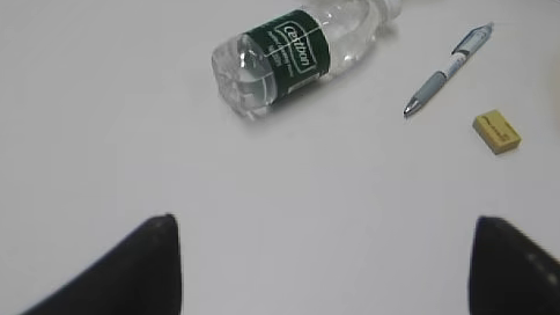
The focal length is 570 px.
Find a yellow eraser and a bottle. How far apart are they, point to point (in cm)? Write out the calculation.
Yellow eraser: pixel (491, 125), depth ≈ 44.4 cm
Bottle: pixel (314, 43), depth ≈ 44.1 cm
Offset across the image ≈ 15.2 cm
Depth offset = 44.4 − 44.1 = 0.3 cm
Total distance = √(offset across the image² + depth offset²) = √(15.2² + 0.3²) = 15.2 cm
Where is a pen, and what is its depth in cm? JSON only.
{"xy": [478, 35], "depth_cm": 51.8}
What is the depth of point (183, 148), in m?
0.429
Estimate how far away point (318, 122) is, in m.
0.453
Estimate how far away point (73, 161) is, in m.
0.418
